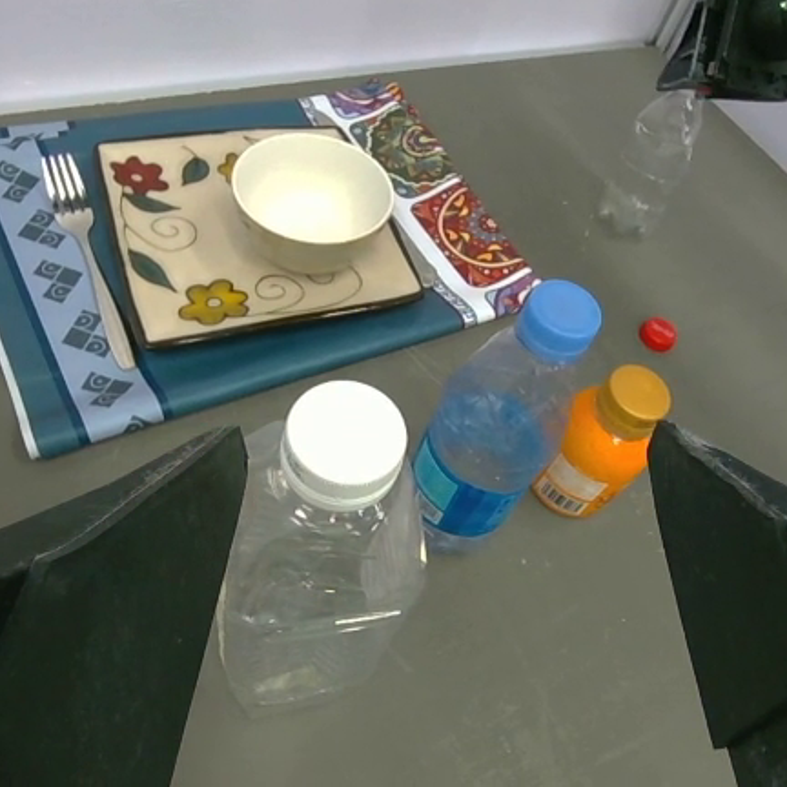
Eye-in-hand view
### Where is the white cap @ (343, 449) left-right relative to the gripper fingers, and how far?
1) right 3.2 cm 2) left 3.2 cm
2

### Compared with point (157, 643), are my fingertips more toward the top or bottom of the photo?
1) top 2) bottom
1

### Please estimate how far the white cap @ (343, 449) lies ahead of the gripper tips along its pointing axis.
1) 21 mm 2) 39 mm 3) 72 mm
2

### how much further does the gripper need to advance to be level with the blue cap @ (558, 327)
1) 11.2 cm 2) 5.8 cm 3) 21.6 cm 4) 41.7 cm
1

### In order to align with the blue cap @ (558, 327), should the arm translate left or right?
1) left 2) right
2

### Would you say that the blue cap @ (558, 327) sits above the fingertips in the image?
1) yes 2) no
1

